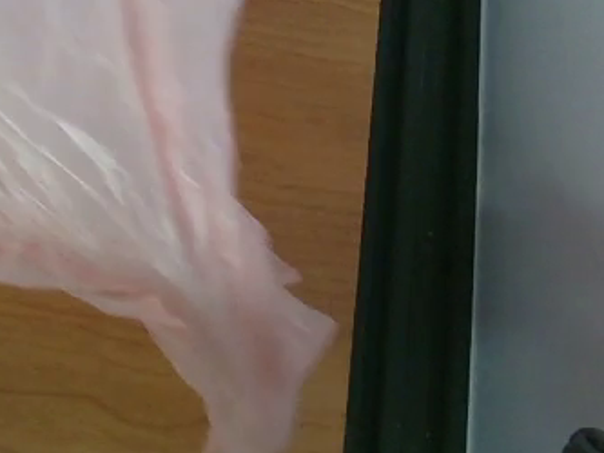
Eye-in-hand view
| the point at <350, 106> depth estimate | 299 mm |
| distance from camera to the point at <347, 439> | 273 mm |
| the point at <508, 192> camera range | 293 mm |
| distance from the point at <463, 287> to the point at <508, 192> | 42 mm |
